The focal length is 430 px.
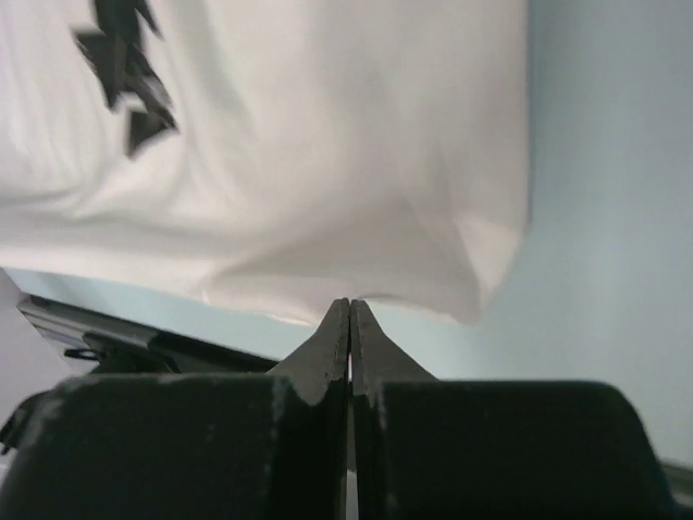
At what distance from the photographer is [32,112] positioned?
33.3 centimetres

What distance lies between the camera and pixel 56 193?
0.381 metres

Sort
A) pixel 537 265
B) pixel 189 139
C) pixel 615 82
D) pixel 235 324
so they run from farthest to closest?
1. pixel 235 324
2. pixel 189 139
3. pixel 537 265
4. pixel 615 82

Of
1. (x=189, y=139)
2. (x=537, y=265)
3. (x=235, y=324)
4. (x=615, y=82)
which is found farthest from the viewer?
(x=235, y=324)

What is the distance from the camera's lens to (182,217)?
11.98 inches

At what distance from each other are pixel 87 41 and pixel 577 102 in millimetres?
280

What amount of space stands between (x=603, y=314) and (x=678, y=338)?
0.030 meters

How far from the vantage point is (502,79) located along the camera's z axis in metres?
0.159

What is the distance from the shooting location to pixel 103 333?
525 mm

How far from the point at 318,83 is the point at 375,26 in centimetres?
3.9

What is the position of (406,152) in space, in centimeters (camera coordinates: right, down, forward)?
(2.8, -5.1, 20.2)

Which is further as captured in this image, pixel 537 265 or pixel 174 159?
pixel 174 159

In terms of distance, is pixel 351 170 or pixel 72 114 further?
pixel 72 114

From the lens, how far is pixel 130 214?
336mm

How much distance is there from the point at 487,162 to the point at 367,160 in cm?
6.0

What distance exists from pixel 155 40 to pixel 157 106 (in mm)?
38

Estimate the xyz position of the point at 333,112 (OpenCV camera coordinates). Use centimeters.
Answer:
(-0.6, -7.2, 20.8)

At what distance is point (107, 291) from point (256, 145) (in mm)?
338

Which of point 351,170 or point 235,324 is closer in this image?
point 351,170

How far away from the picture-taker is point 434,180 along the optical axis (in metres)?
0.200

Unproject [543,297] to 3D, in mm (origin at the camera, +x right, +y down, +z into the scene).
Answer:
(92, 18, 197)

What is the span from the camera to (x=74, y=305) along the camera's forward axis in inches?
22.63

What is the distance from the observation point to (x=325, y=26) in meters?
0.184
